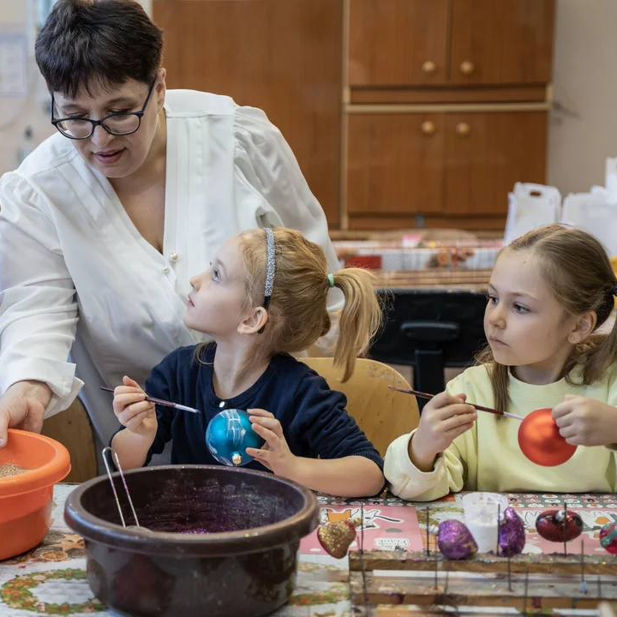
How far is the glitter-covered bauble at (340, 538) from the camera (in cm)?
116.0
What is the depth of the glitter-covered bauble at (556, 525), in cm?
120.1
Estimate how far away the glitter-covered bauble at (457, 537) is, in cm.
111.6
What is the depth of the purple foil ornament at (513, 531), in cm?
113.7
